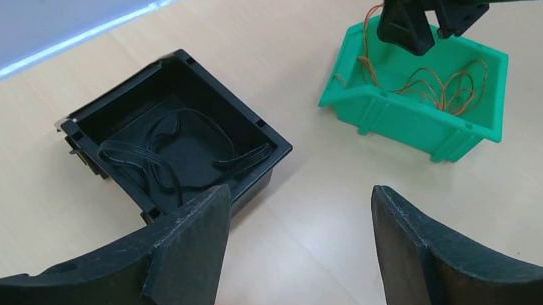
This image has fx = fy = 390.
[request] Is the gripper more to the left than the green plastic bin at 409,119 is?
[reply] yes
[request] How far must the jaws travel forward to reach the level of the green plastic bin at 409,119? No need to be exact. Answer in a sentence.
[reply] For the fingertips to be even with the green plastic bin at 409,119, the arm must advance 19 cm.
[request] Is the black plastic bin at 169,121 on the gripper's right or left side? Answer in a sentence.
[reply] To grasp the black plastic bin at 169,121, the jaws have to slide left.
[request] How far forward along the gripper's pointing direction does the black plastic bin at 169,121 sit relative to the gripper's fingertips? No need to be exact. Answer in a sentence.
[reply] Looking down the gripper's axis, the fingertips are behind the black plastic bin at 169,121 by 19 cm.
